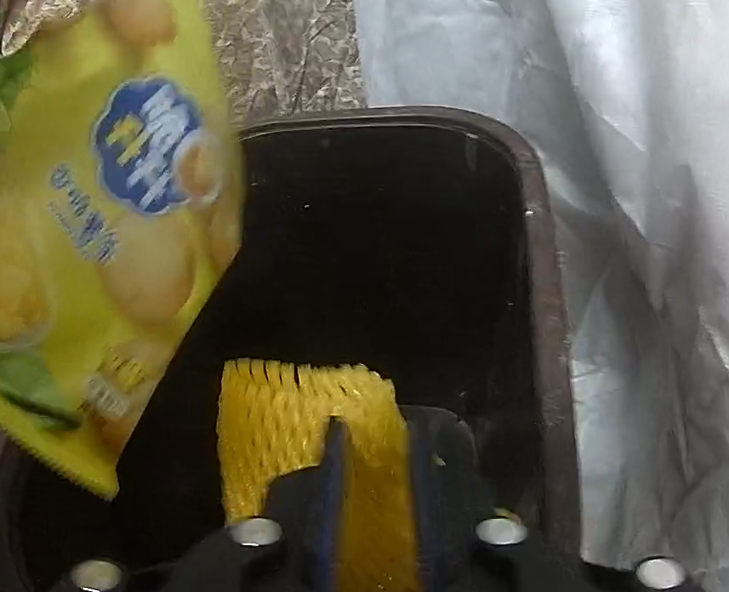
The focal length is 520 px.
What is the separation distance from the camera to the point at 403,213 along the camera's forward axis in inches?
12.47

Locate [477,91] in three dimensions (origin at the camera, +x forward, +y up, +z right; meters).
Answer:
(0.371, 0.156, 0.085)

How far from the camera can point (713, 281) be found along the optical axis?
0.148 m

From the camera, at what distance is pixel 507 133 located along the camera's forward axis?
10.13 inches

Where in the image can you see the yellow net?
[288, 421]

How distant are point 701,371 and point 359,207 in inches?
8.61

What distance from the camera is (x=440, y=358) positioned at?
401 mm

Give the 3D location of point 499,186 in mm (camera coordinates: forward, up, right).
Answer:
(267, 58, 71)

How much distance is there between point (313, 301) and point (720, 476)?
11.39 inches

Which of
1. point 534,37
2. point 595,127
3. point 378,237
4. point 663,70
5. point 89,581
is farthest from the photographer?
point 378,237

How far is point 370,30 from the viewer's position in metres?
0.452

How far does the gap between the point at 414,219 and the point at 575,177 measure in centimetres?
10.1

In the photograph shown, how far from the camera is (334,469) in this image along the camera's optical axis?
3.90 inches

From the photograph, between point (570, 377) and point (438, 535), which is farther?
point (570, 377)

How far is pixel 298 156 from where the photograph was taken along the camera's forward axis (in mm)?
303

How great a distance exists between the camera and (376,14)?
433mm

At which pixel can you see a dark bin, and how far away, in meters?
[532,225], 0.212 meters

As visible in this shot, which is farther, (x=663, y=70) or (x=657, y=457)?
(x=657, y=457)

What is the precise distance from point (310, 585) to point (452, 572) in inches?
0.85
